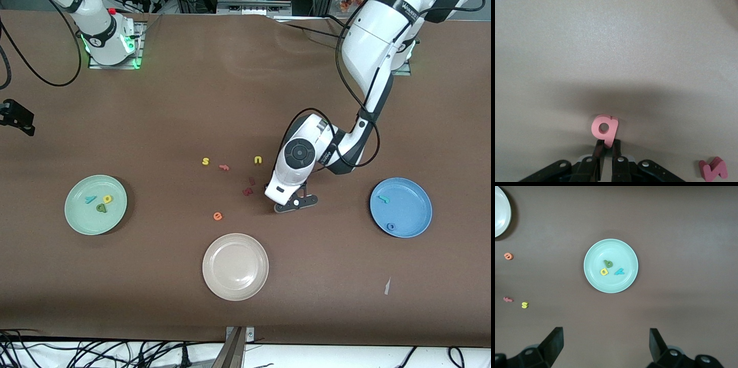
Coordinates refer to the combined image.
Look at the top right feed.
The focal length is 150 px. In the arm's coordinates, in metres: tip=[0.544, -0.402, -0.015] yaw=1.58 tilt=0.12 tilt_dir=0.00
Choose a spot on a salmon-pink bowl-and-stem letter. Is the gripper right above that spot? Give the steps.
Salmon-pink bowl-and-stem letter: pixel (604, 129)
Where the gripper would land: (608, 148)
Error right in the picture ~ -0.003 m
Error up in the picture ~ 0.026 m
Picture right, in the arm's axes = (cos(yaw), sin(yaw)) = (cos(1.58), sin(1.58)) = (-0.009, 1.000)
Picture up, in the arm's axes = (-sin(yaw), cos(yaw)) = (-1.000, -0.009)
Move = error right * picture right + error up * picture up = -0.003 * (-0.009, 1.000) + 0.026 * (-1.000, -0.009) = (-0.026, -0.003) m
Goal = tip + move = (0.544, -0.402) + (-0.026, -0.003) = (0.518, -0.405) m
Distance to move = sqrt((-0.026)**2 + (-0.003)**2) = 0.026 m
Lined up (within 0.02 m)? 0.026 >= 0.02, so no
